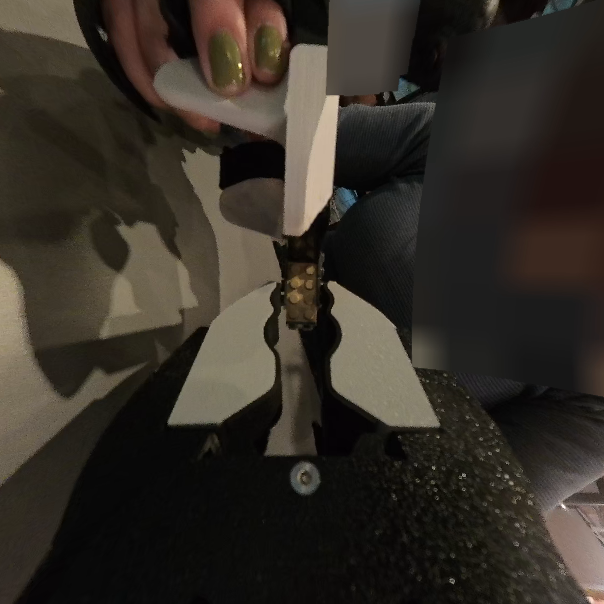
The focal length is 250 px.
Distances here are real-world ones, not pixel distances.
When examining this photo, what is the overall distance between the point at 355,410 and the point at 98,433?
104 mm

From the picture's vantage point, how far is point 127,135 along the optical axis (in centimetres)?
15.6

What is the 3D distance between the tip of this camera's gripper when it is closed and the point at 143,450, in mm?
103

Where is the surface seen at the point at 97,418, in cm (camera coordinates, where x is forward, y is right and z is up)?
(10.2, -8.3, -4.7)

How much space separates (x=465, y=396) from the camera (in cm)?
7.0

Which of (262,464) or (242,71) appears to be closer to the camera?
(262,464)

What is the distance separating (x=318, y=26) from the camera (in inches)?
3.00

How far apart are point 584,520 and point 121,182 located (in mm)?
6316

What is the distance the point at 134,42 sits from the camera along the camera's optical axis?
0.106 meters

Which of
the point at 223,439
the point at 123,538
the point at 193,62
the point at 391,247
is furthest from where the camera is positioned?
the point at 391,247

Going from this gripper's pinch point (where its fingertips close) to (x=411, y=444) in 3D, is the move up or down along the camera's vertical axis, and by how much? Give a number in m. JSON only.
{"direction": "down", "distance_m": 0.042}

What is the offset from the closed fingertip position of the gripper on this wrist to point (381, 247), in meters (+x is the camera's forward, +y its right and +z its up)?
(0.152, 0.092, 0.054)

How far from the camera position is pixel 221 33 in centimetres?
7.4

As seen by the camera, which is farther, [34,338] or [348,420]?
[34,338]

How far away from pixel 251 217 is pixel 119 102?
0.108 m

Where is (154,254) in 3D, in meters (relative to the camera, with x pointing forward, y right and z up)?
(0.149, -0.087, 0.028)

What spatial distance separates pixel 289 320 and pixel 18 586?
12.0 centimetres

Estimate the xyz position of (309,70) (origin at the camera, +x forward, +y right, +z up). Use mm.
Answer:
(74, 2, 68)

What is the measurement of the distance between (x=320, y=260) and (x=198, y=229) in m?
0.108

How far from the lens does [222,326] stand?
9.5 centimetres

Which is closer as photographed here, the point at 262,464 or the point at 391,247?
the point at 262,464

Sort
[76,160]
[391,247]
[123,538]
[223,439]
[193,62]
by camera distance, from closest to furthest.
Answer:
1. [123,538]
2. [223,439]
3. [193,62]
4. [76,160]
5. [391,247]

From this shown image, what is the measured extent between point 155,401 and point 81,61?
0.197 meters

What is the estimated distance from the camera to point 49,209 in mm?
108

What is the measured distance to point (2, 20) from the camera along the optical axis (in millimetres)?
113

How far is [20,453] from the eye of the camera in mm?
82

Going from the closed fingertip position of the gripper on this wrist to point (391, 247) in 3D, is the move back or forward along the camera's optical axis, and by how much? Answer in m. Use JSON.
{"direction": "forward", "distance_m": 0.146}
